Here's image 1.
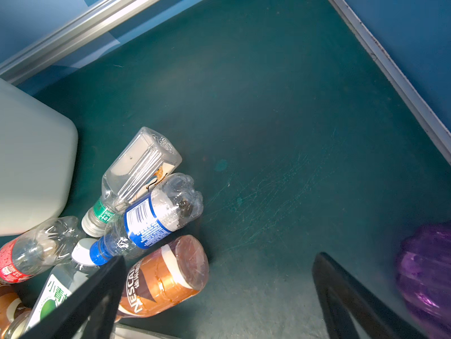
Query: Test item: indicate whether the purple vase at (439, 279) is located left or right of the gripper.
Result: right
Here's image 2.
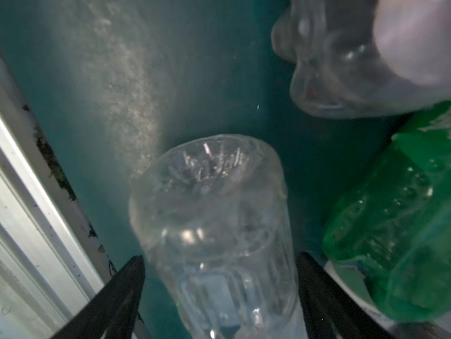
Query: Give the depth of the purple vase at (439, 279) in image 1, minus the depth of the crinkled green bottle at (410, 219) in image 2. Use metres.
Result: 0.07
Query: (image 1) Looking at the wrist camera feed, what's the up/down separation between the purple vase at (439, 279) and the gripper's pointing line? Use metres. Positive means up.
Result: -0.06
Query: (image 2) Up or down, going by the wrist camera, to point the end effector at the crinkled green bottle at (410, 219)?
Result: up
